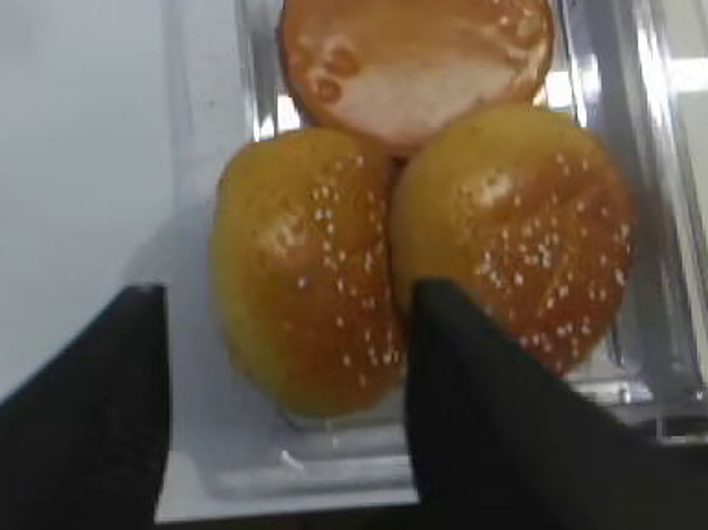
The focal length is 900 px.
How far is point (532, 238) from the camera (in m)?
0.26
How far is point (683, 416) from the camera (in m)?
0.28
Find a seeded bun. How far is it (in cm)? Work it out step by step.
Location: (309, 273)
Opposite edges: (298, 131), (312, 416)
Span in pixels = √((312 − 298)² + (416 − 131)²) = 285 px
Physical span ≈ 8.4 cm
Depth = focal length × physical span / span in pixels = 900 × 8.4 / 285 = 26.5 cm
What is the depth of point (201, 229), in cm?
33.4
